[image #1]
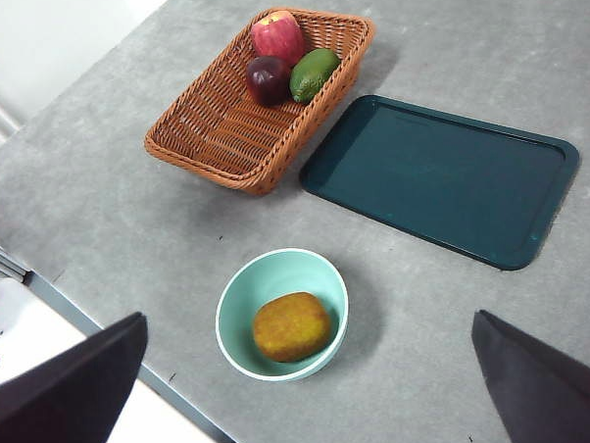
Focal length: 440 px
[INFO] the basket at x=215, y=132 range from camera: 0.604 m.
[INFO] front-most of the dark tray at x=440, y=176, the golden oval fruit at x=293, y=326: The golden oval fruit.
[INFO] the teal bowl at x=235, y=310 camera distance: 0.416 m.
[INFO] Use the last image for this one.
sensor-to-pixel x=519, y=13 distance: 0.583 m.
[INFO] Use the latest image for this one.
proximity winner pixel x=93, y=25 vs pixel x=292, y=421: Pixel x=292, y=421.
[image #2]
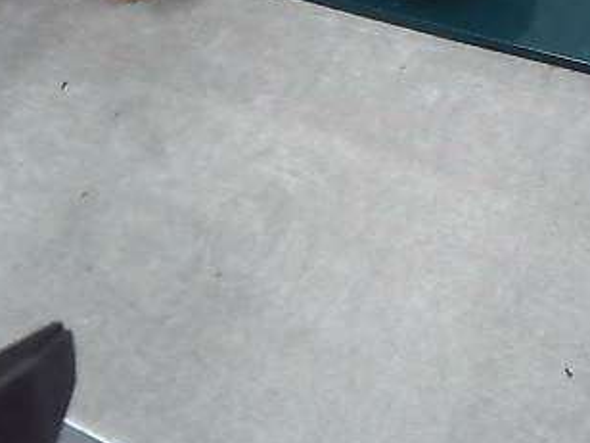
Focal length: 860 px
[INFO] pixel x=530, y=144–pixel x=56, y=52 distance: 0.283 m.
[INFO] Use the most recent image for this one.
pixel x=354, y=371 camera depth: 0.388 m.
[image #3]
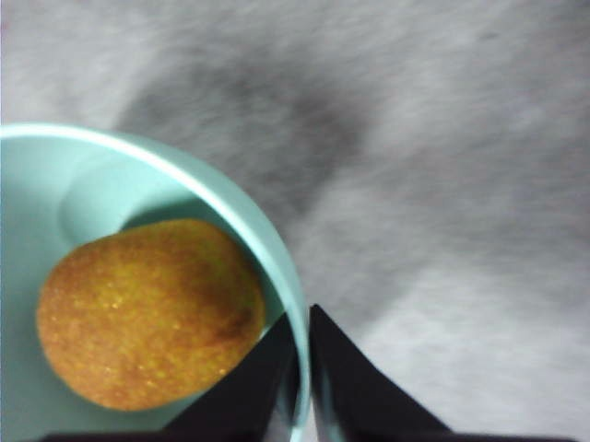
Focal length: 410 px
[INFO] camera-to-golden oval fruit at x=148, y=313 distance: 0.116 m.
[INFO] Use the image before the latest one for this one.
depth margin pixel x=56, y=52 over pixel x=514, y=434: 0.162 m.
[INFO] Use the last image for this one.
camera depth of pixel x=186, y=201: 0.138 m.
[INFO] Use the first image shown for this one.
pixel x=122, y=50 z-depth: 0.811 m.
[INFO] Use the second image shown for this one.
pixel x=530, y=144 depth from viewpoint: 0.409 m.
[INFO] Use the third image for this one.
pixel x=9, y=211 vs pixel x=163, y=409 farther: Pixel x=163, y=409.
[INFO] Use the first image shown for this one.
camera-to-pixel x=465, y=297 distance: 0.398 m.
